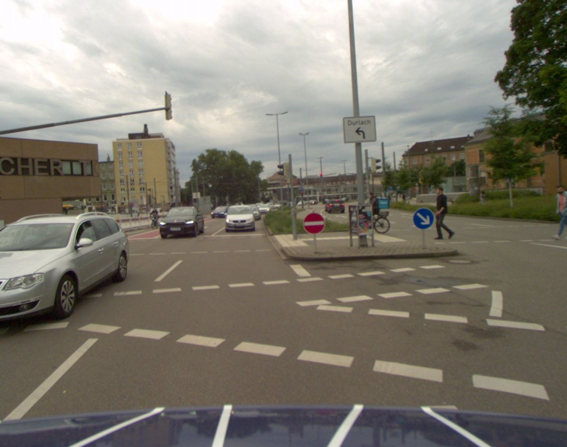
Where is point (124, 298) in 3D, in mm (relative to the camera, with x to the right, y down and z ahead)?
(-3046, 1411, 6945)

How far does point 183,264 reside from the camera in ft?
35.6

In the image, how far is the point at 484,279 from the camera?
8418 mm

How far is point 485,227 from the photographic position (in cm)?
2113

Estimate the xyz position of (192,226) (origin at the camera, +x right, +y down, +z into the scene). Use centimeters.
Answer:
(-474, 13, 1908)

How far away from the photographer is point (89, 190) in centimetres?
3119

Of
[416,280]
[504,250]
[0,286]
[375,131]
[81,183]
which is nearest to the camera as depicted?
[0,286]

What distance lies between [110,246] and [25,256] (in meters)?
1.50

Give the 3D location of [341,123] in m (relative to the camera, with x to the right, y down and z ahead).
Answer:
(1.49, -2.76, 10.93)

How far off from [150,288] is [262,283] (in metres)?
2.35

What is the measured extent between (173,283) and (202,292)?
121 cm

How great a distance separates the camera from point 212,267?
10.2 metres

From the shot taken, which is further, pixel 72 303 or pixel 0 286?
pixel 72 303

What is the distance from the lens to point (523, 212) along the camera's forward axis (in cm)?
2365

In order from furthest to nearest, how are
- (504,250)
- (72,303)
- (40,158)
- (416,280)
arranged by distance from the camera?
(40,158), (504,250), (416,280), (72,303)

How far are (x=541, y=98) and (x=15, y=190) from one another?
3631cm

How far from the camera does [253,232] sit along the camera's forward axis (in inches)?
878

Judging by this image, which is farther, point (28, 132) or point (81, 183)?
point (81, 183)

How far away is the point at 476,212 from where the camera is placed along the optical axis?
28601mm

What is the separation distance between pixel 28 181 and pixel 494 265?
1191 inches

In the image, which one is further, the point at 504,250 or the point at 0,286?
the point at 504,250

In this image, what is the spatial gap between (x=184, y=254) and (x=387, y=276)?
23.3ft

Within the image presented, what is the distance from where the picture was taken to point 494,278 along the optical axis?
8419 millimetres
